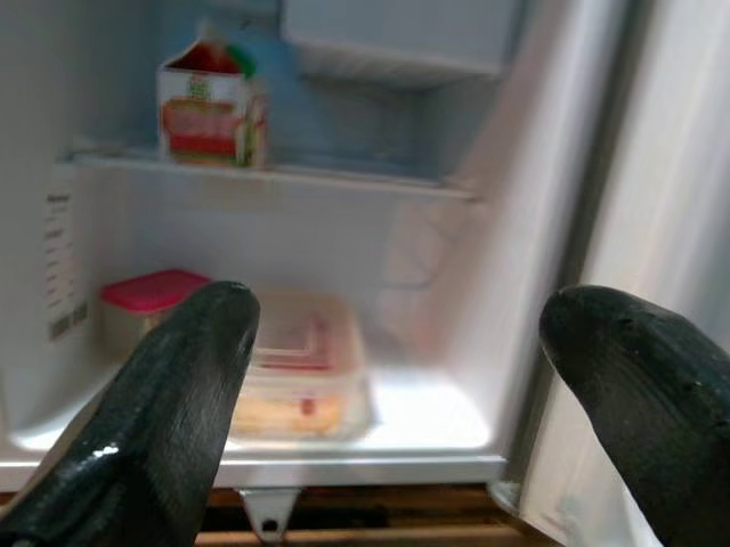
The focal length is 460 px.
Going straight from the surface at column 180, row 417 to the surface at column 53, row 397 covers 36.4 centimeters.
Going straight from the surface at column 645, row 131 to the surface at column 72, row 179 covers 40.1 centimeters.
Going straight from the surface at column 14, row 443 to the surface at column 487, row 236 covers 35.5 centimeters.
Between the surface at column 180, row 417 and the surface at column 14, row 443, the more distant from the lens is the surface at column 14, row 443.
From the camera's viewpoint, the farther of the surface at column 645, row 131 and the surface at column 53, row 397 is the surface at column 53, row 397.
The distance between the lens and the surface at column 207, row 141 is 35.5 centimeters.
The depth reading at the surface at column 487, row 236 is 34.4 centimeters.
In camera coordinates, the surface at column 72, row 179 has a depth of 37.0 centimeters.
